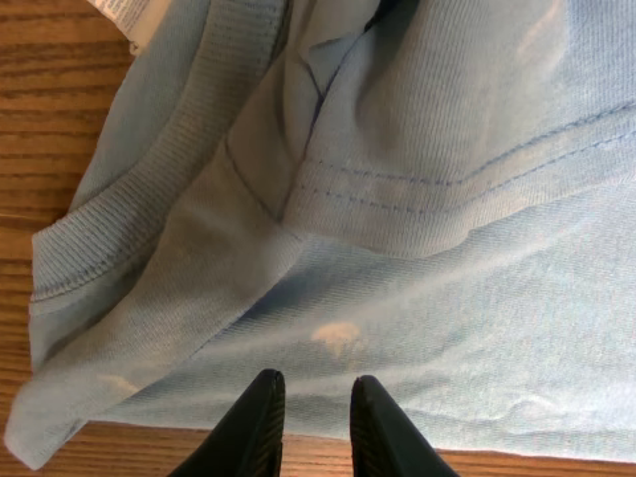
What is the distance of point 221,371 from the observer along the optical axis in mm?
138

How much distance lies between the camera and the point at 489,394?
0.483 feet

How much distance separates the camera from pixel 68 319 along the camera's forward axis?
12.4 centimetres

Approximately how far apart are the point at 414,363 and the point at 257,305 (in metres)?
0.06

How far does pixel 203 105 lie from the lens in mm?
107

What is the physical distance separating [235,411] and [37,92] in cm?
9.7

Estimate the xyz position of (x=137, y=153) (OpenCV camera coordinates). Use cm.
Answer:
(-4.7, -2.2, 11.2)

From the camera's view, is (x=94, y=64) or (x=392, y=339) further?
(x=392, y=339)

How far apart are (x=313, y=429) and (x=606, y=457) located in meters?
0.11

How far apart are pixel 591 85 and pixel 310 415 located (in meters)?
0.13

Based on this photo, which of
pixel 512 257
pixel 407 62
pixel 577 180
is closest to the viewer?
pixel 407 62

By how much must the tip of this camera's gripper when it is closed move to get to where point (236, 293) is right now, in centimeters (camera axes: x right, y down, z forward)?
(-2.1, -2.0, 1.7)

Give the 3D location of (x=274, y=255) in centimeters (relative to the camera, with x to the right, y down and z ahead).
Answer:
(-1.1, 0.4, 10.9)

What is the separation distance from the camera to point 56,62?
0.11m

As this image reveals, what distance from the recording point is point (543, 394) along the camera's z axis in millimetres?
148

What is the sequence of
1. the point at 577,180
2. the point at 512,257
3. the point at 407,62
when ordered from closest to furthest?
the point at 407,62, the point at 577,180, the point at 512,257

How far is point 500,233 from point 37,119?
0.425ft

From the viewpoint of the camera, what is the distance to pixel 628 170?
0.11 metres

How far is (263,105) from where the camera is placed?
0.326ft

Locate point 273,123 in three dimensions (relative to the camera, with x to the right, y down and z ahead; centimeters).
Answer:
(-1.0, -2.6, 9.9)

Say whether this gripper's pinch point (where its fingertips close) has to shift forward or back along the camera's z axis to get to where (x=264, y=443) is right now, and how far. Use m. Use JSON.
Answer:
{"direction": "back", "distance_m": 0.028}

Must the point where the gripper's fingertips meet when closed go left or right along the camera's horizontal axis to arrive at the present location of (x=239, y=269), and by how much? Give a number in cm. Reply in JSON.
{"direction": "left", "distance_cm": 2.0}

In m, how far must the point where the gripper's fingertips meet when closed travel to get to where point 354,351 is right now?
0.04

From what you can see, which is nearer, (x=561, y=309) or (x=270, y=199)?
(x=270, y=199)

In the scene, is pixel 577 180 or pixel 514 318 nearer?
pixel 577 180

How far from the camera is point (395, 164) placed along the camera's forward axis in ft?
0.30

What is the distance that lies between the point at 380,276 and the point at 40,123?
10.2 centimetres
